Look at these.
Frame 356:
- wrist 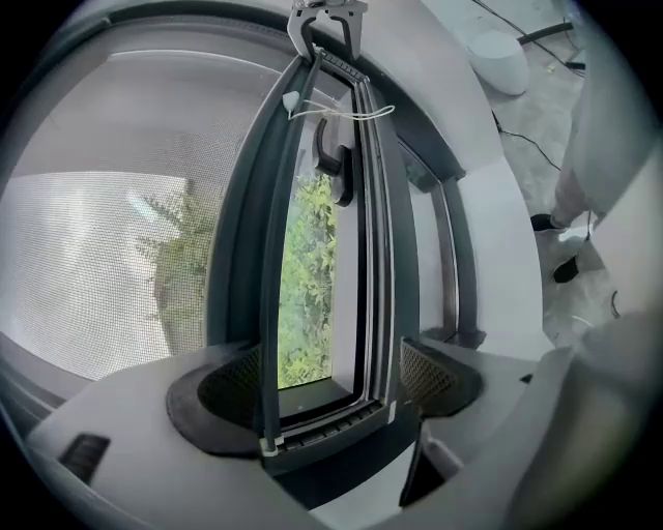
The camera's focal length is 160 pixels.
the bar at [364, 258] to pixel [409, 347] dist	13.1 cm
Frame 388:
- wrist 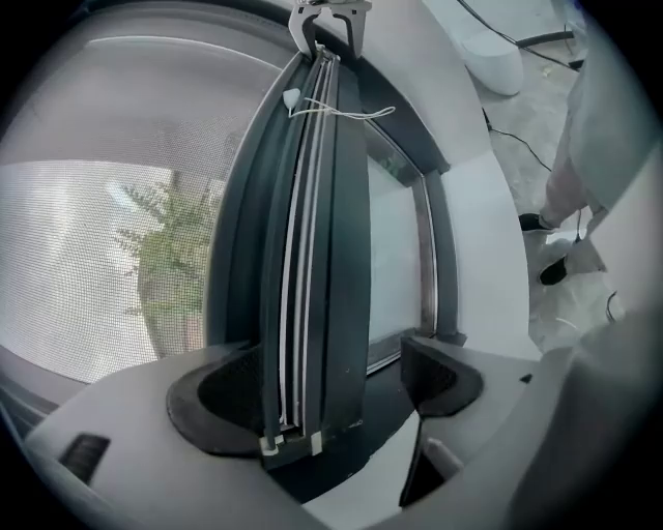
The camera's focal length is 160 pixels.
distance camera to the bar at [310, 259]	12.0 cm
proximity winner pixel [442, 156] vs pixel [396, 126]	pixel [396, 126]
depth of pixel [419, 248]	61.3 cm
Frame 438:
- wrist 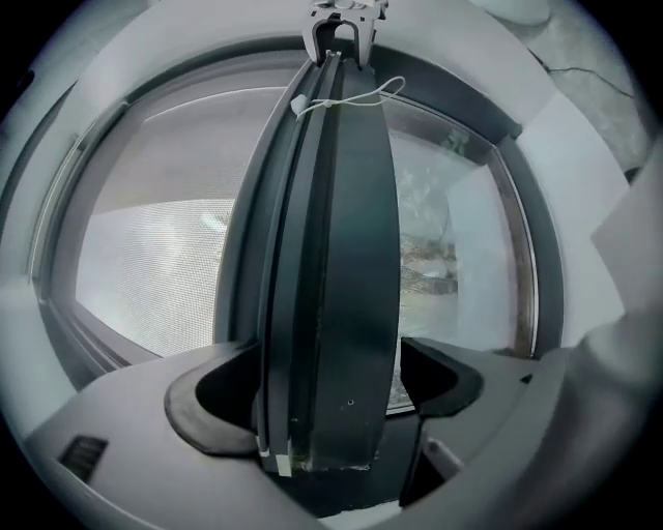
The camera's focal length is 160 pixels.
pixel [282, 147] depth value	12.2 cm
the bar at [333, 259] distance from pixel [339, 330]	5.2 cm
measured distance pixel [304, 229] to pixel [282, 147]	9.0 cm
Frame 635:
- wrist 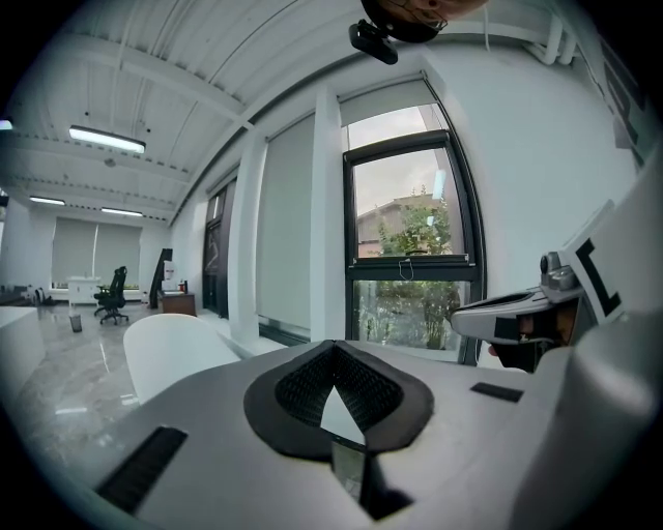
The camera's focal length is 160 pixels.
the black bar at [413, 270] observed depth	80.3 cm
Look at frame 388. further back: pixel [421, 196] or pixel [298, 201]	pixel [421, 196]
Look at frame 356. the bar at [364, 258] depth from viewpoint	18.8 cm
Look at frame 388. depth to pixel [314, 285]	12.0 cm
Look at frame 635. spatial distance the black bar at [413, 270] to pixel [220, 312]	231.5 cm
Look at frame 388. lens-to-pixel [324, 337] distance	12.9 cm
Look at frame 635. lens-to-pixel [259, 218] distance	134.3 cm
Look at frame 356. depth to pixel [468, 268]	54.2 cm
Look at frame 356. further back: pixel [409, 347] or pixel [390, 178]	pixel [390, 178]
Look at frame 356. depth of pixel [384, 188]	18.7 cm
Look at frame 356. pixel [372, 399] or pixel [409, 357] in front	pixel [409, 357]
